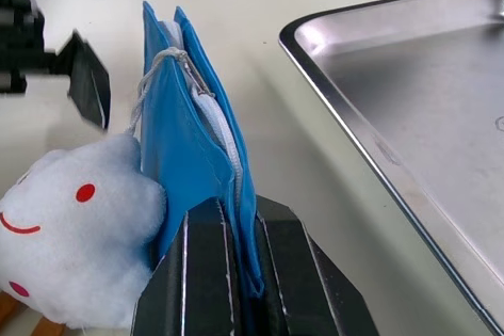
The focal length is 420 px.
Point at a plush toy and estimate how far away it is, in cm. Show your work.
Pixel: (65, 238)
Opposite edges: (1, 200), (123, 327)
Size in the image = √((123 - 1)² + (327 - 200)²) = 176 px
True size ≈ 6.8 cm
Depth = focal length · true size / size in the image = 420 · 6.8 / 176 = 16.2 cm
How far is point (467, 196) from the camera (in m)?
0.180
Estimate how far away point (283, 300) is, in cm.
6.2
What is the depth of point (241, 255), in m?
0.075
